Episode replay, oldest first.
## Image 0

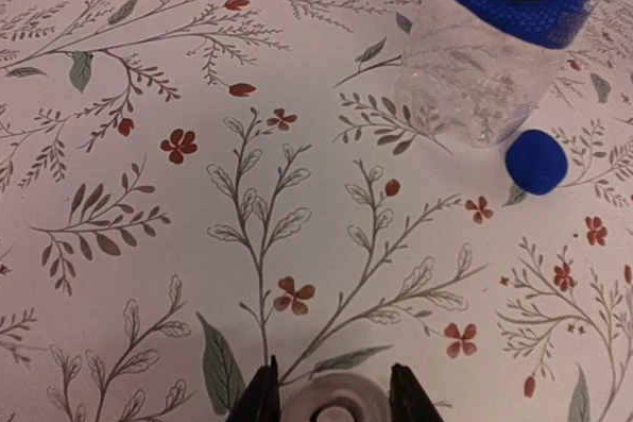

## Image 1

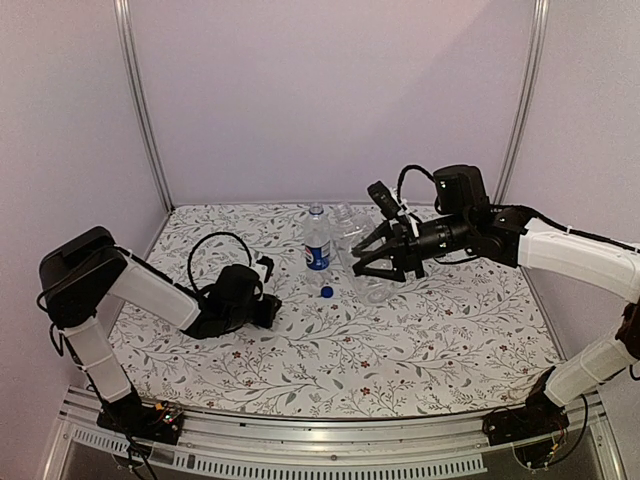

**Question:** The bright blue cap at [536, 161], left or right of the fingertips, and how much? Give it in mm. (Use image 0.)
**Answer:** right by 93

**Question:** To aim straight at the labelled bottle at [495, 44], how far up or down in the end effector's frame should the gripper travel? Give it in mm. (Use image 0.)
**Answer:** up by 88

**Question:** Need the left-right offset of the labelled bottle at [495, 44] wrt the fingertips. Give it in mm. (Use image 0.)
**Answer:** right by 52

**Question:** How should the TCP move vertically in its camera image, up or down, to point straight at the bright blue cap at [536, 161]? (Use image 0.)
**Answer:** up

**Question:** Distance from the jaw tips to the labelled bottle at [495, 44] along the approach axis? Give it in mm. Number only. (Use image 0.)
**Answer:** 52

